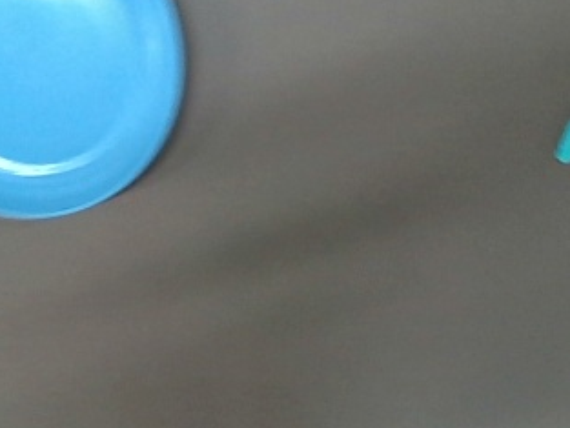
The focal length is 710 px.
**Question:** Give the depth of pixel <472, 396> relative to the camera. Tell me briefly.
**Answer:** About 0.527 metres from the camera.

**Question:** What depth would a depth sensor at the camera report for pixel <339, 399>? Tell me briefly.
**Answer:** Around 0.521 metres.

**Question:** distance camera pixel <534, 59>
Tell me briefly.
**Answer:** Estimated at 0.454 metres.

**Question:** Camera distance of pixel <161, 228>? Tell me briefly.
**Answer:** Roughly 0.473 metres.

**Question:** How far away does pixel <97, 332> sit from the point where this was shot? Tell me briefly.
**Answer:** Somewhere near 0.494 metres.

